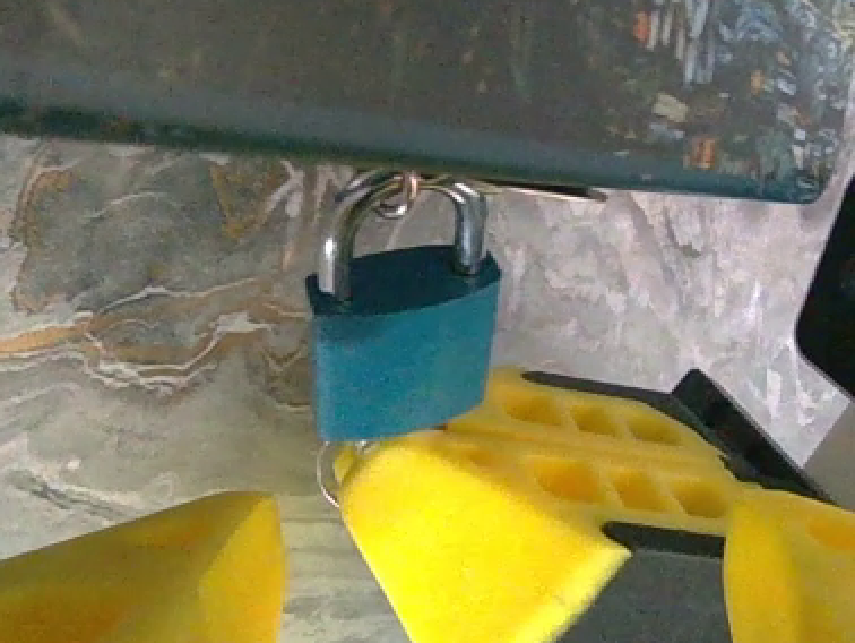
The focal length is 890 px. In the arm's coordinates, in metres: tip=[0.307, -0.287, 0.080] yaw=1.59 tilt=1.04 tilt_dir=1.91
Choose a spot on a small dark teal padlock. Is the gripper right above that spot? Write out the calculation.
Small dark teal padlock: at (406, 318)
Where the gripper would land: (123, 411)
Offset right in the picture ≈ 0.015 m
Offset up in the picture ≈ 0.017 m
Picture right, in the arm's axes = (cos(yaw), sin(yaw)) = (cos(1.59), sin(1.59)) = (-0.019, 1.000)
Picture up, in the arm's axes = (-sin(yaw), cos(yaw)) = (-1.000, -0.019)
Move = offset right × picture right + offset up × picture up = 0.015 × (-0.019, 1.000) + 0.017 × (-1.000, -0.019) = (-0.017, 0.015) m
Target = tip + move = (0.307, -0.287) + (-0.017, 0.015) = (0.290, -0.272) m
Distance to move = √((-0.017)² + 0.015²) = 0.023 m
Lined up (within 0.02 m)? 0.023 ≥ 0.02, so no
